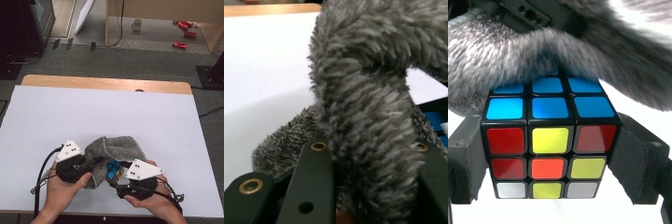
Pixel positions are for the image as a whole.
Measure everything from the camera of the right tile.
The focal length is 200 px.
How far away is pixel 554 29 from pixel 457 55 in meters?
0.052

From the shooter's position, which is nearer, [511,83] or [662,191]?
[662,191]

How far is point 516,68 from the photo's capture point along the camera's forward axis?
0.342 ft

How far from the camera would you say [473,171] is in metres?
0.067

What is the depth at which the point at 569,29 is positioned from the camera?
105 mm

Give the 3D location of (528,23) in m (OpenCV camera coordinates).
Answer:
(-0.016, -0.045, 0.102)

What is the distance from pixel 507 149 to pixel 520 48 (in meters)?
0.055

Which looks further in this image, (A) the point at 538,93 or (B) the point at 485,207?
(B) the point at 485,207

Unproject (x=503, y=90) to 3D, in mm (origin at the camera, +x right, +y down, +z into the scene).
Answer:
(-27, -10, 93)

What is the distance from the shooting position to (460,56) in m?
0.098

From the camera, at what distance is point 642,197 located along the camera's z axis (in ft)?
0.245

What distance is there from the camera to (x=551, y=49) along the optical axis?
0.110m

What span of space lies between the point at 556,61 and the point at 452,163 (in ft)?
0.233

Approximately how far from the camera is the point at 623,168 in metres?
0.082

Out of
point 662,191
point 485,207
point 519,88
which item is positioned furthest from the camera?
point 485,207

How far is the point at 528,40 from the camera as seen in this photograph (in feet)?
0.345

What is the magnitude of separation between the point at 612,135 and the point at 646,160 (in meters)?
0.017

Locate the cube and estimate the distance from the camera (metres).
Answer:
(549, 140), 0.080 metres
